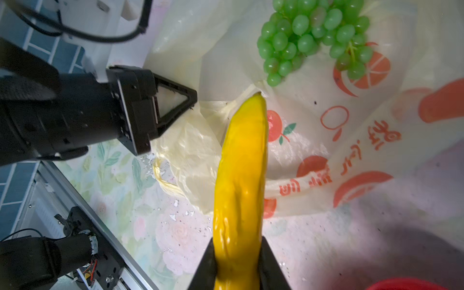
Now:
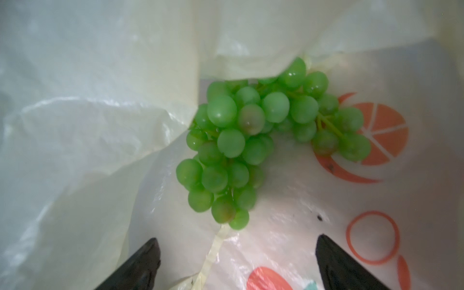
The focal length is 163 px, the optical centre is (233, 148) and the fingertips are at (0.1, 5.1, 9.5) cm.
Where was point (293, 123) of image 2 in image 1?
[333, 42]
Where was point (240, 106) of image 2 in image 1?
[316, 5]
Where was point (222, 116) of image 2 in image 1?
[305, 5]
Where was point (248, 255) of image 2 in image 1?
[268, 102]
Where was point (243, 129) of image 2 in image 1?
[311, 20]
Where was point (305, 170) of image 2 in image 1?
[322, 75]
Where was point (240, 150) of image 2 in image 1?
[302, 32]
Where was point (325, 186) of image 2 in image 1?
[328, 87]
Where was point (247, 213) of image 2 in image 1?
[281, 76]
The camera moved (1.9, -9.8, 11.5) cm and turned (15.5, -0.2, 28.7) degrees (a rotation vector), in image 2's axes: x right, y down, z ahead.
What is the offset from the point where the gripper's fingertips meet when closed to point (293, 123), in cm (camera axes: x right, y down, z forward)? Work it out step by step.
Match in image 1: (333, 42)
Lens distortion: small, but non-square pixels can throw off triangulation
Estimated depth ≈ 13.3 cm
Right of the camera = (x - centre x) * depth / focal length = (293 - 233) * 13.3 / 163 = 4.9 cm
Down from the camera = (y - centre y) * depth / focal length = (123 - 148) * 13.3 / 163 = -2.0 cm
From the fingertips = (right, down, depth) - fingertips = (4.9, -2.0, 13.3) - (0.1, 5.1, 9.5) = (4.8, -7.1, 3.8) cm
Would the fingertips close on that exact spot? no
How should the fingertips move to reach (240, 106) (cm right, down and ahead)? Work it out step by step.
Match in image 1: (316, 5)
Lens distortion: small, but non-square pixels can throw off triangulation
Estimated depth ≈ 10.6 cm
Right of the camera = (x - centre x) * depth / focal length = (240 - 233) * 10.6 / 163 = 0.5 cm
Down from the camera = (y - centre y) * depth / focal length = (106 - 148) * 10.6 / 163 = -2.7 cm
From the fingertips = (right, down, depth) - fingertips = (0.5, -2.7, 10.6) - (0.1, 5.1, 9.5) = (0.4, -7.8, 1.1) cm
Would the fingertips close on that exact spot? no
